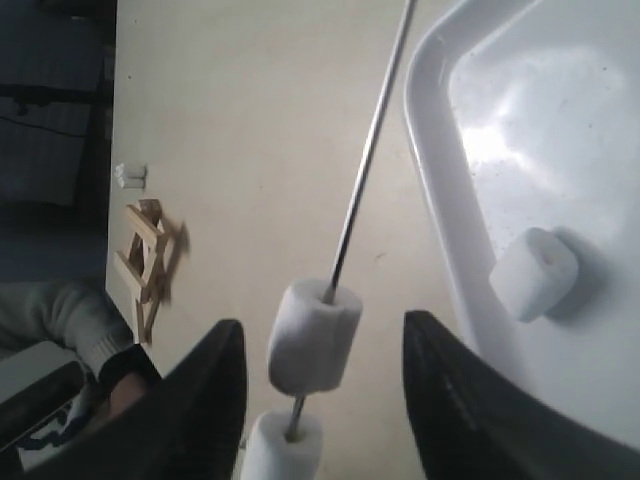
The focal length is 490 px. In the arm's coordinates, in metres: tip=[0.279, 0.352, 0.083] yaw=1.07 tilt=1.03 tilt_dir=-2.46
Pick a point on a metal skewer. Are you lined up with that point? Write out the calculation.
Metal skewer: pixel (398, 45)
Going straight down, the gripper lands at: (519, 321)
Offset right in the picture: about -0.078 m
Offset up in the picture: about 0.113 m
Picture right, in the arm's axes = (cos(yaw), sin(yaw)) = (cos(1.07), sin(1.07)) = (0.480, 0.877)
Picture up, in the arm's axes = (-sin(yaw), cos(yaw)) = (-0.877, 0.480)
Move = offset right * picture right + offset up * picture up = -0.078 * (0.480, 0.877) + 0.113 * (-0.877, 0.480) = (-0.137, -0.014) m
Goal = tip + move = (0.279, 0.352) + (-0.137, -0.014) = (0.142, 0.338) m
Distance to move = sqrt((-0.137)^2 + (-0.014)^2) = 0.138 m
Lined up (within 0.02 m)? 0.138 >= 0.02, so no
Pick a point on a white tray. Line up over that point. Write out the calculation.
White tray: pixel (523, 92)
Going straight down, the gripper lands at: (519, 321)
Offset right in the picture: about -0.011 m
Offset up in the picture: about 0.079 m
Picture right, in the arm's axes = (cos(yaw), sin(yaw)) = (cos(1.07), sin(1.07)) = (0.480, 0.877)
Picture up, in the arm's axes = (-sin(yaw), cos(yaw)) = (-0.877, 0.480)
Move = offset right * picture right + offset up * picture up = -0.011 * (0.480, 0.877) + 0.079 * (-0.877, 0.480) = (-0.075, 0.028) m
Goal = tip + move = (0.279, 0.352) + (-0.075, 0.028) = (0.204, 0.380) m
Distance to move = sqrt((-0.075)^2 + 0.028^2) = 0.080 m
Lined up already (within 0.02 m)? 0.080 >= 0.02, so no
